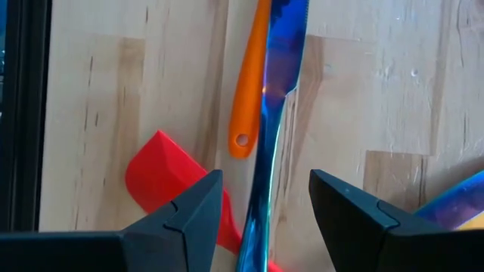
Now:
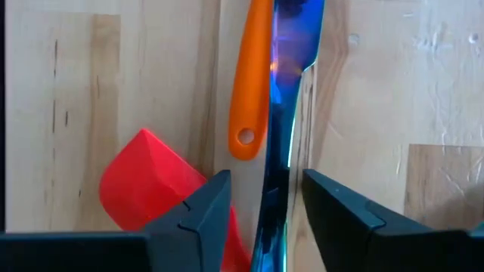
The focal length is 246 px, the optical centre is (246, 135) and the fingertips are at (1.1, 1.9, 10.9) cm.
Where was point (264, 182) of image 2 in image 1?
[253, 177]
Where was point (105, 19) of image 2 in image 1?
[132, 42]
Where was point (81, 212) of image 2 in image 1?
[105, 197]
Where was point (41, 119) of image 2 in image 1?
[76, 119]
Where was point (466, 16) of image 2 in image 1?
[410, 55]
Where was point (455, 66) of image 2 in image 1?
[401, 92]
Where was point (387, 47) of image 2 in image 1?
[352, 75]
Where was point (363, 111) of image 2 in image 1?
[332, 123]
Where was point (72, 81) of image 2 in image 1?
[102, 90]
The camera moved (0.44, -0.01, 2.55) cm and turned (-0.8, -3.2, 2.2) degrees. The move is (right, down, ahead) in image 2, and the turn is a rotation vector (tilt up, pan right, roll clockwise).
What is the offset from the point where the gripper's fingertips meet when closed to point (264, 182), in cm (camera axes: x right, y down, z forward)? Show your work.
In image 1: (253, 177)
Lens distortion: small
Corrected for the turn = (253, 177) rotated by (0.8, 3.2, -2.2) degrees = (268, 173)
Parallax in y = 173 − 182 = -9 px, too small to triangulate
Estimated depth ≈ 8.6 cm
Right of the camera = (x − centre x) × depth ÷ focal length = (264 − 246) × 8.6 ÷ 246 = 0.6 cm
Down from the camera = (y − centre y) × depth ÷ focal length = (182 − 135) × 8.6 ÷ 246 = 1.6 cm
From the fingertips = (right, down, depth) − fingertips = (0.6, 1.6, 8.6) − (1.1, 1.9, 10.9) = (-0.5, -0.3, -2.3) cm
Is that point where the fingertips would close? maybe
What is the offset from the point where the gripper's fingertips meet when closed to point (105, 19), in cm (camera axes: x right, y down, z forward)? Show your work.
In image 1: (132, 42)
Lens distortion: small
Corrected for the turn = (132, 42) rotated by (0.8, 3.2, -2.2) degrees = (144, 44)
Parallax in x = 144 − 105 = 39 px
Pixels from centre = 144 − 246 = -102 px
Depth = (focal length × move right − pixels from centre × move ahead) ÷ parallax = (246 × 0.44 − (-102) × 2.55) ÷ 39 = (108.24 − (-260.1)) ÷ 39 = 368.34 ÷ 39 = 9.4 cm
Right of the camera = (x − centre x) × depth ÷ focal length = (105 − 246) × 9.4 ÷ 246 = -5.4 cm
Down from the camera = (y − centre y) × depth ÷ focal length = (19 − 135) × 9.4 ÷ 246 = -4.4 cm
From the fingertips = (right, down, depth) − fingertips = (-5.4, -4.4, 9.4) − (1.1, 1.9, 10.9) = (-6.5, -6.3, -1.5) cm
Is that point where the fingertips would close? no
